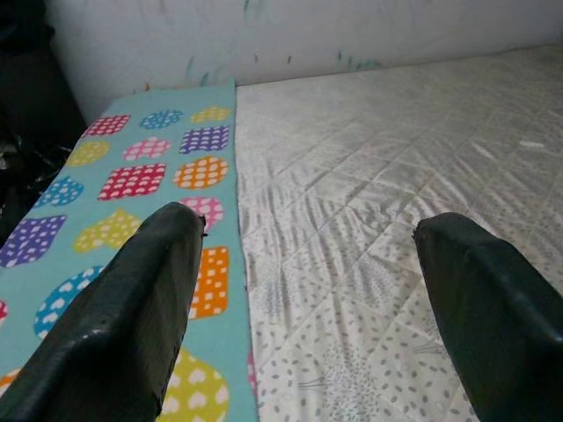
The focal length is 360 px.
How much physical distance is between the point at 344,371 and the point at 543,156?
2.177 ft

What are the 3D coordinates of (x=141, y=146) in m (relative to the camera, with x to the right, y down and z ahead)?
(-0.387, -0.162, 0.963)

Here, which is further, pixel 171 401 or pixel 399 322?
pixel 399 322

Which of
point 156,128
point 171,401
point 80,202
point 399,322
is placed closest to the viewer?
point 171,401

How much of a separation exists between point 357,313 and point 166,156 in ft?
2.076

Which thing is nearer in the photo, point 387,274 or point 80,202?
point 387,274

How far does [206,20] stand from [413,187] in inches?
36.56

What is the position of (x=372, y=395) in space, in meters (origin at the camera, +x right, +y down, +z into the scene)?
(0.101, 0.218, 0.410)

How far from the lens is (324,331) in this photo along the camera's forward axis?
481 millimetres

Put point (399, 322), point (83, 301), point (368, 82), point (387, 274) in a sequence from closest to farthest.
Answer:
point (83, 301), point (399, 322), point (387, 274), point (368, 82)

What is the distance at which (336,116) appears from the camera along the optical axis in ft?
3.328

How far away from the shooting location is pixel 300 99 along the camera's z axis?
3.748ft

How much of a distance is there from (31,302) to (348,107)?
2.921 ft

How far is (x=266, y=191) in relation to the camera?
2.479 feet

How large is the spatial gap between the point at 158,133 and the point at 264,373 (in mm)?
783

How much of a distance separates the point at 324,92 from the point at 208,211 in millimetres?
664

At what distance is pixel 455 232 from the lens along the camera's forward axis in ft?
0.285

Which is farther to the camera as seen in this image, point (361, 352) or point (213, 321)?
point (213, 321)

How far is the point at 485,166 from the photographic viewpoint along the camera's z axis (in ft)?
2.472

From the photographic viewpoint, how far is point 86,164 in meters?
0.909

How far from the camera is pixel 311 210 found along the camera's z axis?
689mm

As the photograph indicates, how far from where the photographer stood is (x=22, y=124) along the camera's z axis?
100.4cm

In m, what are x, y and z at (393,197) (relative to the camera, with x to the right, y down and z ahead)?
(0.212, -0.017, 0.696)
